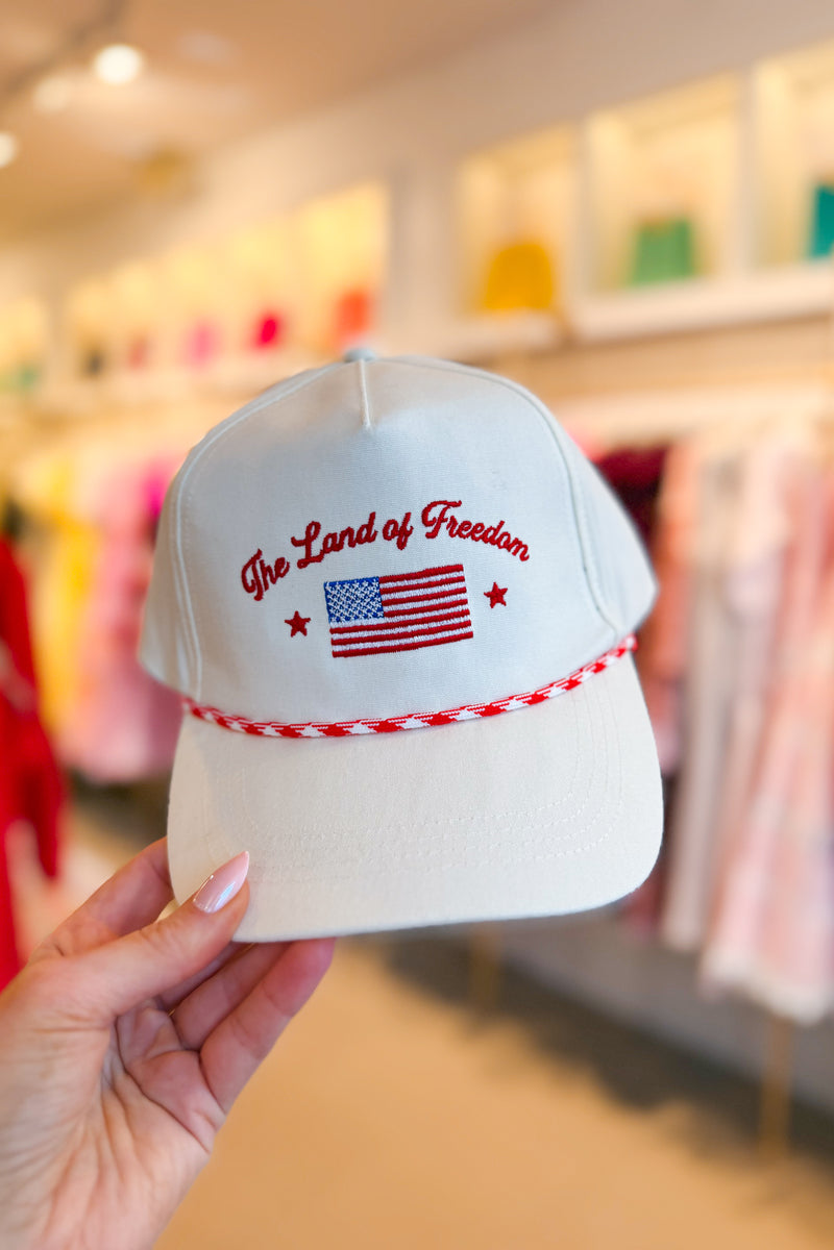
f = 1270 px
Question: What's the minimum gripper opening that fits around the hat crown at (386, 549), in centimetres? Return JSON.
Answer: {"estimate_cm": 17.0}

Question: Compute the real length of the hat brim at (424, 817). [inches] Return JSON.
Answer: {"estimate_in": 6.8}

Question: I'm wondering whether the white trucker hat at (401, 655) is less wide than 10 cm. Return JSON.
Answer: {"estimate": false}

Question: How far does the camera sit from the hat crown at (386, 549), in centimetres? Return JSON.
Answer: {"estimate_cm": 44.3}

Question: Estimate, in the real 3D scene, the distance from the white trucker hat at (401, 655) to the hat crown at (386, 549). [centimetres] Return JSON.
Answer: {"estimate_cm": 3.8}

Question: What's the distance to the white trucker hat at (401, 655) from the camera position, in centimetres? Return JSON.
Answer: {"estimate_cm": 44.9}

